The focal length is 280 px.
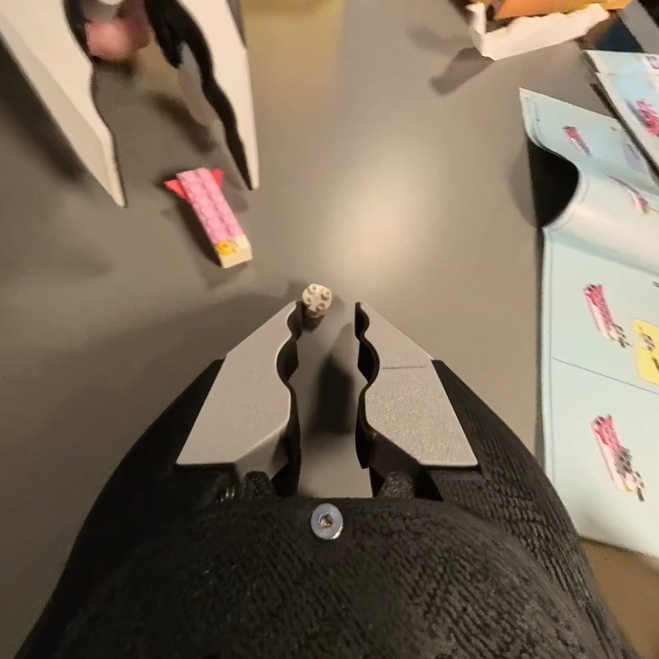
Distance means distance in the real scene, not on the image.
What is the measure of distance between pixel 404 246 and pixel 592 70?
0.353 m

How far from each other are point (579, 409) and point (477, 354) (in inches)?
2.78

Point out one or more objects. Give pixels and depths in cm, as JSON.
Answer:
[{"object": "small round beige brick", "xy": [316, 299], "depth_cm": 14.5}]

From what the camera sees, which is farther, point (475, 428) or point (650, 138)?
point (650, 138)

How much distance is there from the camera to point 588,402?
0.170 m

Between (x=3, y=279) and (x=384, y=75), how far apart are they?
0.300 metres

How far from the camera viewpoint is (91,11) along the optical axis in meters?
0.139

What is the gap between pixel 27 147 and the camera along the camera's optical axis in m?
0.157

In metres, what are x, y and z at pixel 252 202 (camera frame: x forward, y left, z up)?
(0.174, 0.048, 0.080)

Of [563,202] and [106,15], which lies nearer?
[106,15]

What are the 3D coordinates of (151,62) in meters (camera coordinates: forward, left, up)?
(0.194, 0.125, 0.187)

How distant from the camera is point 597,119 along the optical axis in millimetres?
275

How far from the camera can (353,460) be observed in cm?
13.7

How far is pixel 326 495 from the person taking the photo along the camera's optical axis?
0.428 feet

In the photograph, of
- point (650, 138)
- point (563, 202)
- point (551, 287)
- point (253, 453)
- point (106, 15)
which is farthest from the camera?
point (650, 138)

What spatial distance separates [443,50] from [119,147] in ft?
0.983

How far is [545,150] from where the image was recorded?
0.733ft

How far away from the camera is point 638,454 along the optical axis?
16.6 centimetres
